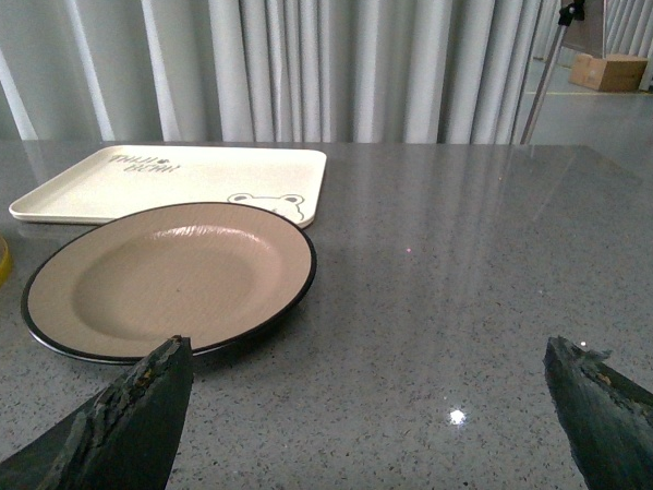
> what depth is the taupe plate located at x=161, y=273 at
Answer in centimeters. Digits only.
38.8
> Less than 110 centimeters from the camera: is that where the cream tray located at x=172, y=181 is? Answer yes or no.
yes
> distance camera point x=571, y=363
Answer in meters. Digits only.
0.090
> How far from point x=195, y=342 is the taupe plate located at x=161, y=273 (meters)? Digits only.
0.130
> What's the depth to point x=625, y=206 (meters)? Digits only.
0.568
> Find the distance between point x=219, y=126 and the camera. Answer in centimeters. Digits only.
80.9
